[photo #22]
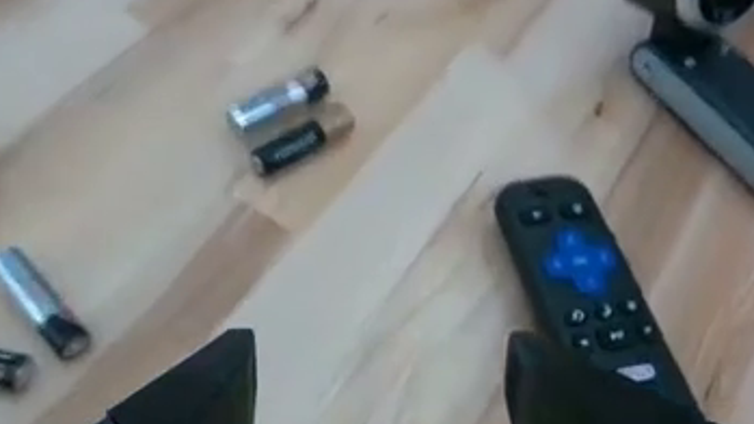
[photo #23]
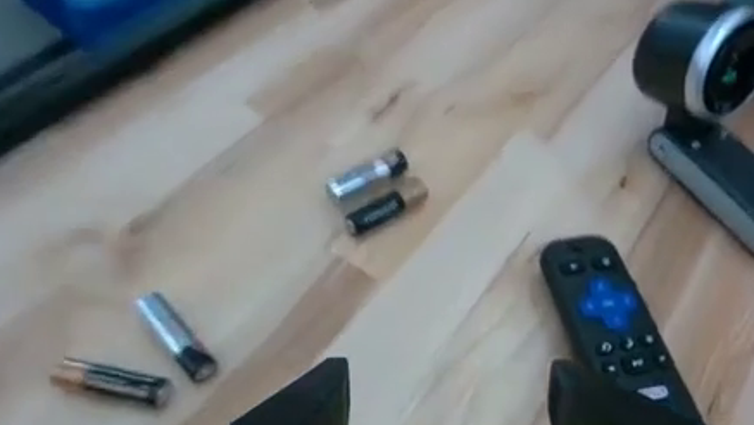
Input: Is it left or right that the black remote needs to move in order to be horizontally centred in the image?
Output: left
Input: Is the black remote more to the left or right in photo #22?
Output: right
